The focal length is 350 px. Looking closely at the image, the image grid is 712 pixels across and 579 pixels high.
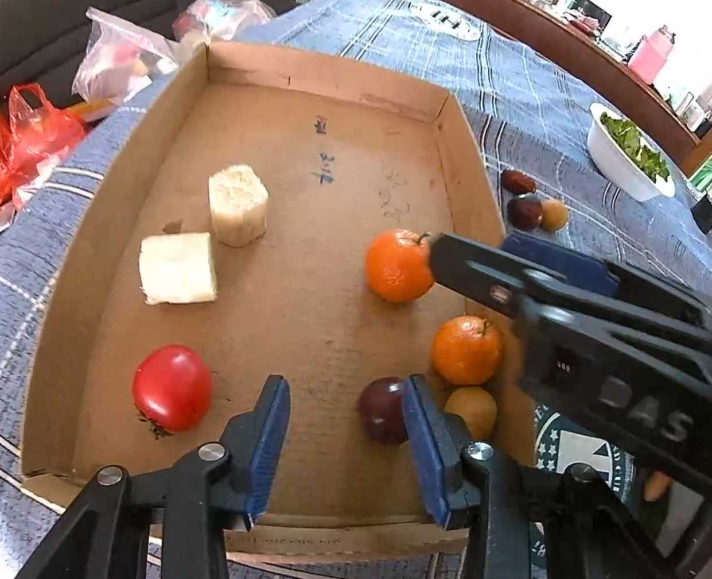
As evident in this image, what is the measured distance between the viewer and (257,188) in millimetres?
161

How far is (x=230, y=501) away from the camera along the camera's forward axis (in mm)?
63

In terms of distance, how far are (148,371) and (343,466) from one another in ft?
0.289

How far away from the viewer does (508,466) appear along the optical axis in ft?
0.231

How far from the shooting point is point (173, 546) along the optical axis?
45 mm

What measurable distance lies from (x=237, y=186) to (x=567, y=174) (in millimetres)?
309

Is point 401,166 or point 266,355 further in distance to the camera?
point 401,166

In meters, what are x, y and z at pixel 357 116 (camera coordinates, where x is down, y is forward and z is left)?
(-0.132, 0.249, -0.002)

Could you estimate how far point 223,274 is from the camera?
16.4cm

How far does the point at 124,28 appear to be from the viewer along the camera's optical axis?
1.437ft

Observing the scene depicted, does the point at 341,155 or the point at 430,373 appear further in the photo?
the point at 341,155

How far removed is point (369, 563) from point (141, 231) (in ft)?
0.650

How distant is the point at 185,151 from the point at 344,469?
0.202m

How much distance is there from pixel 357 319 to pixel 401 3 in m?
0.536

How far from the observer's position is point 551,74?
0.454 metres

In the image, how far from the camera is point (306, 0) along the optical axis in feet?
3.382

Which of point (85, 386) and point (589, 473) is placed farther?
point (85, 386)

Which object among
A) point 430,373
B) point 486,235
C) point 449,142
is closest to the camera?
point 430,373

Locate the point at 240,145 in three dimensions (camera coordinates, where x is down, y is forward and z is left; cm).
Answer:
(-9.3, 20.7, 7.4)

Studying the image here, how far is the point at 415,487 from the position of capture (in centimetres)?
14.0

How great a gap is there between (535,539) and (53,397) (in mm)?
239

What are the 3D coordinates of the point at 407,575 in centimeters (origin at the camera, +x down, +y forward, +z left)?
(12.8, 12.0, -2.5)

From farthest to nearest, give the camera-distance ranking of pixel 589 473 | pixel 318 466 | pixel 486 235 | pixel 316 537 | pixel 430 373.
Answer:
pixel 486 235 > pixel 430 373 > pixel 318 466 > pixel 316 537 > pixel 589 473
